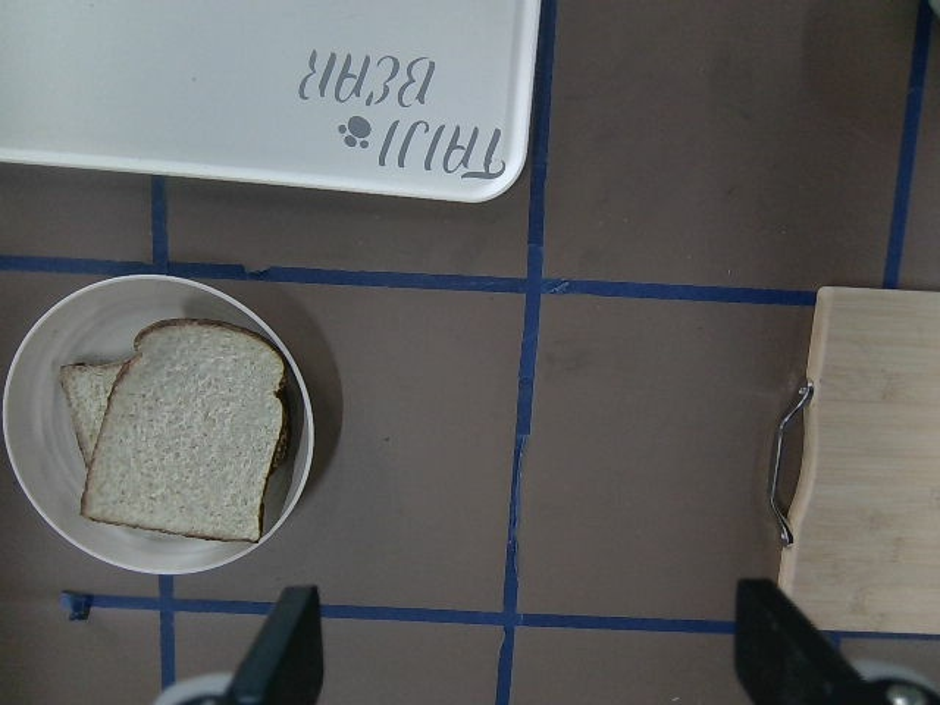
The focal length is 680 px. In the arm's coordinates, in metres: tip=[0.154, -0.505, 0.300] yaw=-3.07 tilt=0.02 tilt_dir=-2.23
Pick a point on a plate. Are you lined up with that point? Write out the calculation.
Plate: at (93, 326)
Going straight down, the gripper lands at: (487, 394)
Offset right in the picture ~ -0.254 m
Offset up in the picture ~ 0.051 m
Picture right, in the arm's axes = (cos(yaw), sin(yaw)) = (cos(-3.07), sin(-3.07)) = (-0.997, -0.072)
Picture up, in the arm's axes = (-sin(yaw), cos(yaw)) = (0.072, -0.997)
Move = offset right * picture right + offset up * picture up = -0.254 * (-0.997, -0.072) + 0.051 * (0.072, -0.997) = (0.257, -0.033) m
Goal = tip + move = (0.154, -0.505) + (0.257, -0.033) = (0.411, -0.538) m
Distance to move = sqrt(0.257**2 + (-0.033)**2) = 0.259 m
Lined up (within 0.02 m)? 0.259 >= 0.02, so no
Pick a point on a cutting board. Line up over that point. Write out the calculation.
Cutting board: at (859, 569)
Going straight down, the gripper lands at: (487, 394)
Offset right in the picture ~ 0.252 m
Offset up in the picture ~ -0.125 m
Picture right, in the arm's axes = (cos(yaw), sin(yaw)) = (cos(-3.07), sin(-3.07)) = (-0.997, -0.072)
Picture up, in the arm's axes = (-sin(yaw), cos(yaw)) = (0.072, -0.997)
Move = offset right * picture right + offset up * picture up = 0.252 * (-0.997, -0.072) + (-0.125) * (0.072, -0.997) = (-0.260, 0.106) m
Goal = tip + move = (0.154, -0.505) + (-0.260, 0.106) = (-0.106, -0.399) m
Distance to move = sqrt((-0.260)**2 + 0.106**2) = 0.281 m
Lined up before the move (within 0.02 m)? 0.281 >= 0.02, so no
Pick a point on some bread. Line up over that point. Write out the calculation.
Bread: at (191, 444)
Going straight down, the gripper lands at: (487, 394)
Offset right in the picture ~ -0.182 m
Offset up in the picture ~ -0.020 m
Picture right, in the arm's axes = (cos(yaw), sin(yaw)) = (cos(-3.07), sin(-3.07)) = (-0.997, -0.072)
Picture up, in the arm's axes = (-sin(yaw), cos(yaw)) = (0.072, -0.997)
Move = offset right * picture right + offset up * picture up = -0.182 * (-0.997, -0.072) + (-0.020) * (0.072, -0.997) = (0.180, 0.033) m
Goal = tip + move = (0.154, -0.505) + (0.180, 0.033) = (0.334, -0.472) m
Distance to move = sqrt(0.180**2 + 0.033**2) = 0.183 m
Lined up before the move (within 0.02 m)? 0.183 >= 0.02, so no
